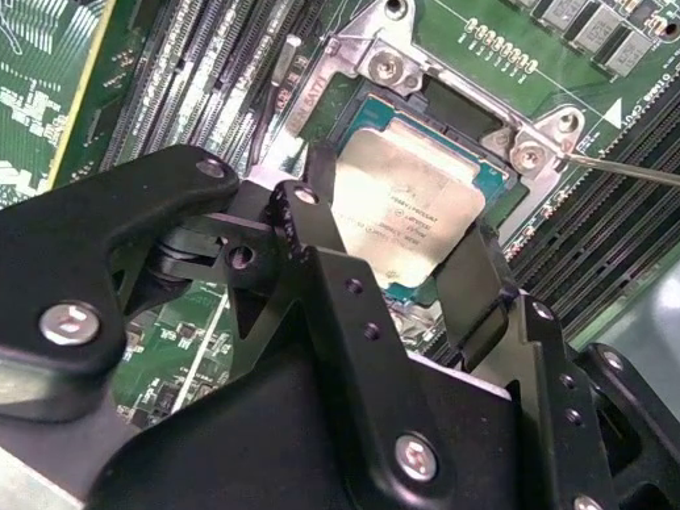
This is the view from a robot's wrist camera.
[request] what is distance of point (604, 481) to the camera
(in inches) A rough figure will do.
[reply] 3
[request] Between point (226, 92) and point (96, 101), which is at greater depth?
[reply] point (226, 92)
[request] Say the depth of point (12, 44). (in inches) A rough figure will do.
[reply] 5
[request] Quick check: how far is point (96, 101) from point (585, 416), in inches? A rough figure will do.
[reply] 5
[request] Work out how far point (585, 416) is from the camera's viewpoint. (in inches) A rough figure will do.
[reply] 3
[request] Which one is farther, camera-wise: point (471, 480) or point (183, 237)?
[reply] point (183, 237)
